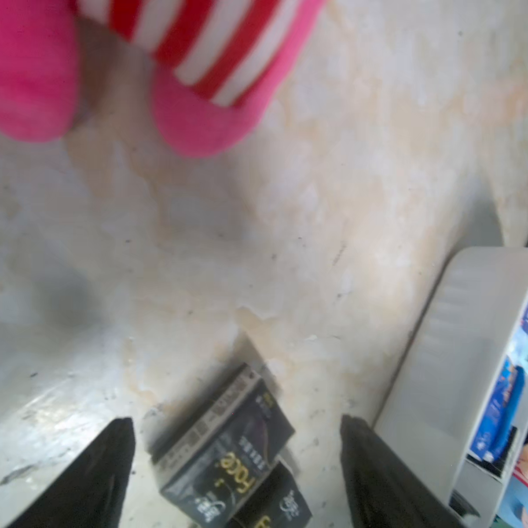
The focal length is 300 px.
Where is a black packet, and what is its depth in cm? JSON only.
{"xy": [213, 460], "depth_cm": 13.2}
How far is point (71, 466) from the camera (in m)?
0.07
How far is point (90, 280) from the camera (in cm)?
11.4
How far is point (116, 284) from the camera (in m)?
0.12
